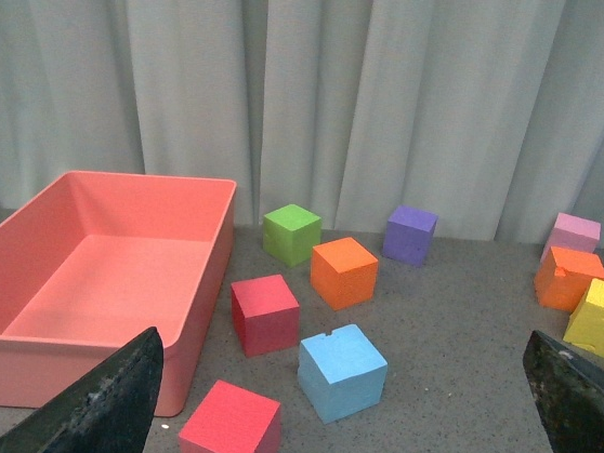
If you want to line up with the red cube located at <230, 438>, is it a left or a right move? -> Left.
Gripper-frame vertical error to the red cube located at <230, 438>? -> Down 20.7 centimeters.
Determine the axial distance between the fingertips and the red cube located at <230, 438>. -> 13.6 centimeters.
